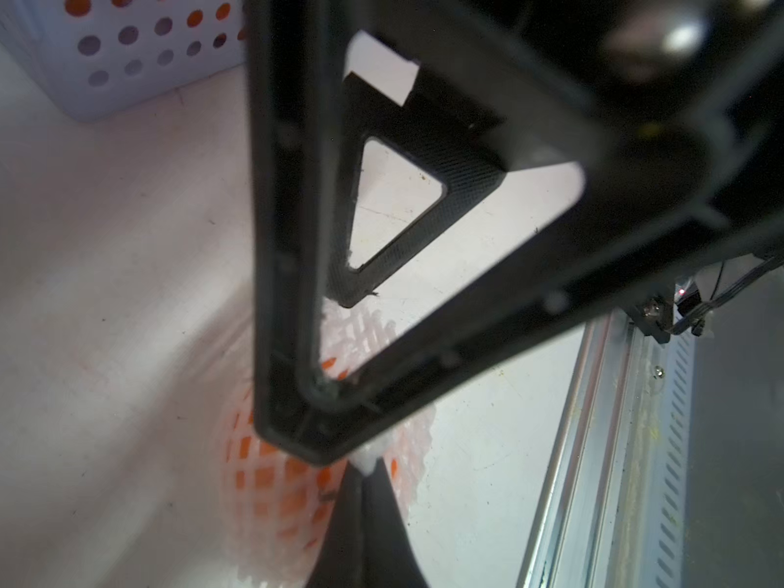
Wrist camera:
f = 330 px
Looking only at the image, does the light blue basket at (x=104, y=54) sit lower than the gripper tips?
No.
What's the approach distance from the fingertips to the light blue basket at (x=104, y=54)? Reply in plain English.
For the fingertips to be even with the light blue basket at (x=104, y=54), the arm must advance 88 mm.
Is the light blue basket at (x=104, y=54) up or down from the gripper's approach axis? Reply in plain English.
For pointing at the light blue basket at (x=104, y=54), the required vertical shift in the gripper's own frame is up.
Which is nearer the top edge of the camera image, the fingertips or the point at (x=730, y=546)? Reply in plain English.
The fingertips are nearer the top of the camera image than the point at (x=730, y=546).
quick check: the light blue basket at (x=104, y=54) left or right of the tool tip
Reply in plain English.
The lateral correction needed for the light blue basket at (x=104, y=54) is to the left.
